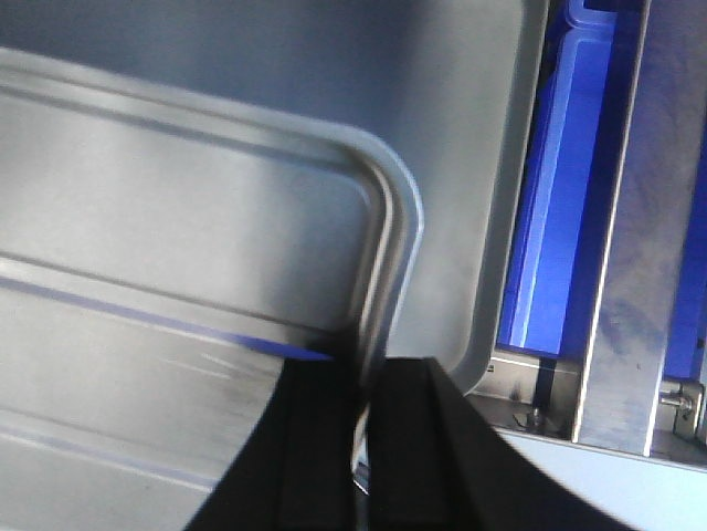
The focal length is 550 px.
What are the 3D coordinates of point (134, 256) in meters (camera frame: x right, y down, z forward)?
(-0.057, 0.002, 0.142)

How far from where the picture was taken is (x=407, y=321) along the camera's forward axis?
0.275 meters

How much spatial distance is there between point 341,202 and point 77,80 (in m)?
0.072

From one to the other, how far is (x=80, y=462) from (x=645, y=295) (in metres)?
0.237

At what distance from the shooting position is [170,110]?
0.134 metres

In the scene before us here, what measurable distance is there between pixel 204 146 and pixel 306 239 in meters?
0.035

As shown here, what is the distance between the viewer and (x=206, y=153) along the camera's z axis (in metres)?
0.137

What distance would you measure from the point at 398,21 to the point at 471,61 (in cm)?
4.4

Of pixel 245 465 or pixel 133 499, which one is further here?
pixel 133 499

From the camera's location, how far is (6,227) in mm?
143

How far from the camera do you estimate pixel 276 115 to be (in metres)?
0.130

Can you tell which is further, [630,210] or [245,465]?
[630,210]

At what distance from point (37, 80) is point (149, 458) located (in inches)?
4.52

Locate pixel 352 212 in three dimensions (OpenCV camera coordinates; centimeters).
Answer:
(0.0, -0.8, 13.0)

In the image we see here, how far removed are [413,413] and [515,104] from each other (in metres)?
0.232

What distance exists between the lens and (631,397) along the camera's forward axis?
0.812 ft

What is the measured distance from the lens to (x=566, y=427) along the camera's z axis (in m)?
0.256

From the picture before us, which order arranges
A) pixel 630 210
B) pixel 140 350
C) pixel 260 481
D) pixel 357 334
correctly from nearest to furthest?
1. pixel 260 481
2. pixel 357 334
3. pixel 140 350
4. pixel 630 210

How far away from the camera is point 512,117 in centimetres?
28.5

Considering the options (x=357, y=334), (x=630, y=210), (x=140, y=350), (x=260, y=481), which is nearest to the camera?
(x=260, y=481)

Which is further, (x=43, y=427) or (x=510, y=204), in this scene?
(x=510, y=204)

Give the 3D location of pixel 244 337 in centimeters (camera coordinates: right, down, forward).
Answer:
(-2.8, 2.3, 13.9)

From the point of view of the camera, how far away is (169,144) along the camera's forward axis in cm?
13.7
